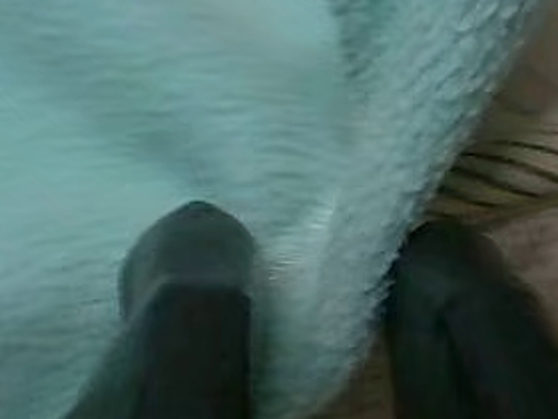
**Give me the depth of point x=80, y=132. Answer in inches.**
The camera is 4.3 inches from point x=80, y=132.

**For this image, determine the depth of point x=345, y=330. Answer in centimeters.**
I'd estimate 8.9 centimeters.

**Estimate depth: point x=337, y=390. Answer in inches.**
It's roughly 3.5 inches from the lens.

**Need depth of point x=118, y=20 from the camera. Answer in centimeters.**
I'd estimate 11.3 centimeters.

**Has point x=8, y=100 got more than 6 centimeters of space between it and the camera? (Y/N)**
Y

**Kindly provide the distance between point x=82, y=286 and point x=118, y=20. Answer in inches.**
It's about 1.5 inches.

